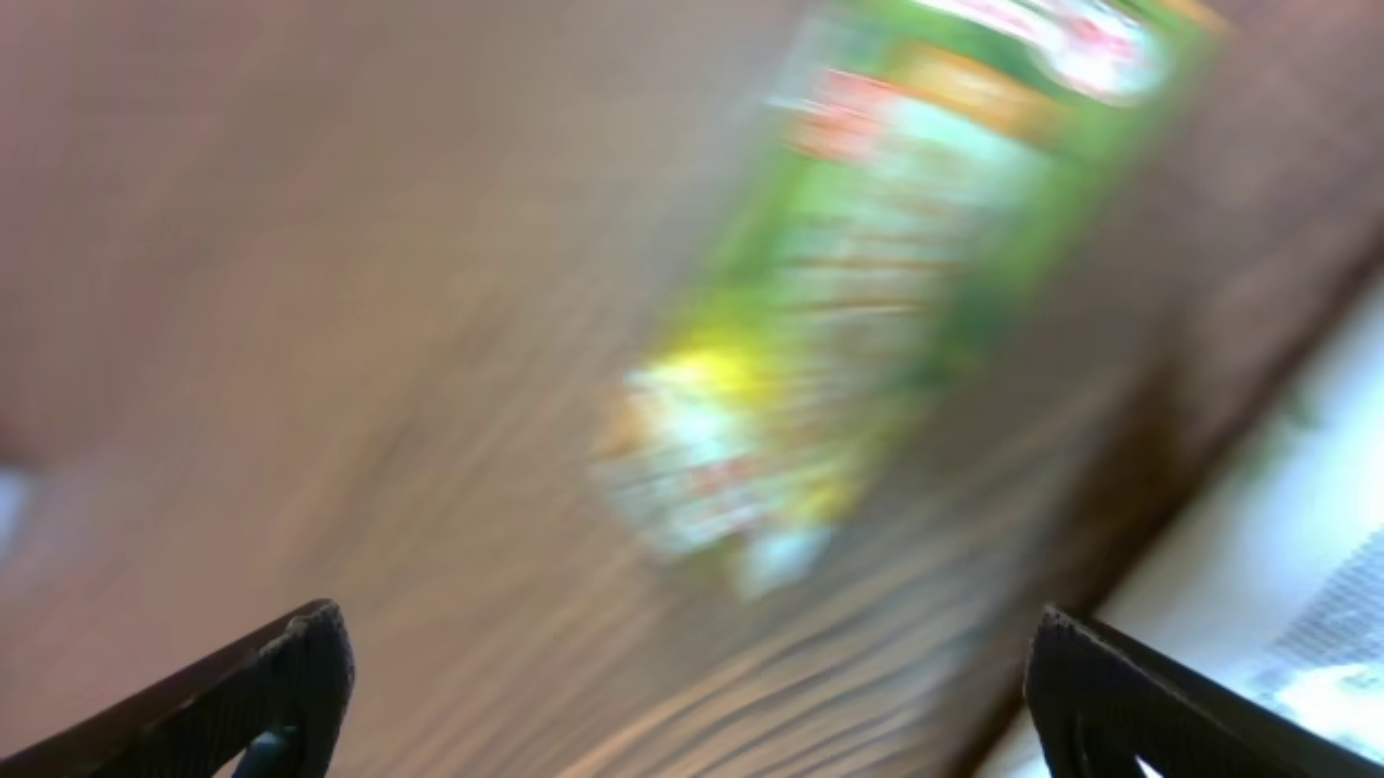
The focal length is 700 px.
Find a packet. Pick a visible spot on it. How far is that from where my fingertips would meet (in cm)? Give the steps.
Where the fingertips would meet: pixel (684, 643), depth ≈ 9.5 cm
Packet: pixel (963, 130), depth ≈ 16.9 cm
Ahead = object depth - fingertip depth = 16.9 - 9.5 = 7.4 cm
Right of the fingertips ≈ 6.7 cm
Down from the fingertips ≈ -9.7 cm
Distance = √(ahead² + right² + down²) = √(7.4² + 6.7² + (-9.7)²) = 13.9 cm
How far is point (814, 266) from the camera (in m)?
0.185
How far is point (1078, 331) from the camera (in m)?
0.168
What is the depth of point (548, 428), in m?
0.219
